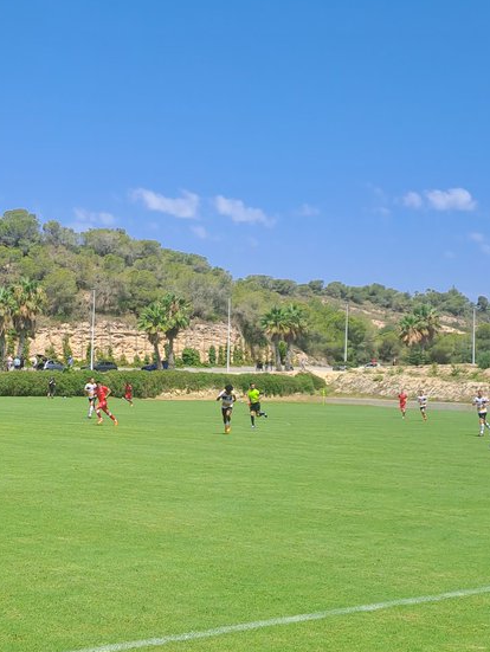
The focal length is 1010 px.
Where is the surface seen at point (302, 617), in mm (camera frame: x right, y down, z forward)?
(481, 2494, 8632)

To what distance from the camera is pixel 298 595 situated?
9409 mm

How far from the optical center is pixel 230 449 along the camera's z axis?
89.1ft

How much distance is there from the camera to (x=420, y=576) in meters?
10.6

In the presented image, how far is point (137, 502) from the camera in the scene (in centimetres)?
1538

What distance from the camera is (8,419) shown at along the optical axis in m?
38.6

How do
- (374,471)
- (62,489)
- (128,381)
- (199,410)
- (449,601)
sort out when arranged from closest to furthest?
(449,601) < (62,489) < (374,471) < (199,410) < (128,381)

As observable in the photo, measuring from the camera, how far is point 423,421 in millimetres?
50181

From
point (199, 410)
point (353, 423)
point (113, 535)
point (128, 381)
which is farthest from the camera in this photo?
point (128, 381)

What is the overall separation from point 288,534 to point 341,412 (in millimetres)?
46775

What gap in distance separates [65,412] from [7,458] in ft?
83.4

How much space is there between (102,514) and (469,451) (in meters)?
18.2

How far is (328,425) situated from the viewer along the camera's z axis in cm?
4312

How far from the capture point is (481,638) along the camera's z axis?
27.0 ft

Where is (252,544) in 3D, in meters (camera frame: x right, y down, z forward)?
(0.08, 2.62, 11.98)

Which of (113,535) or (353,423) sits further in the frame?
(353,423)

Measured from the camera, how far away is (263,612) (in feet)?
28.6

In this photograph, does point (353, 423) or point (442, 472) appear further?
point (353, 423)

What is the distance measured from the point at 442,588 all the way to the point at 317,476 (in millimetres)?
10514

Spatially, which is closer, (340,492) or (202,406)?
(340,492)

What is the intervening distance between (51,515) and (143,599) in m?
4.95

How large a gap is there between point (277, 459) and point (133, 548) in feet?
42.6

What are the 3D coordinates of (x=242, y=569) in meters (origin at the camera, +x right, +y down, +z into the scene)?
(-0.04, 2.55, 10.49)
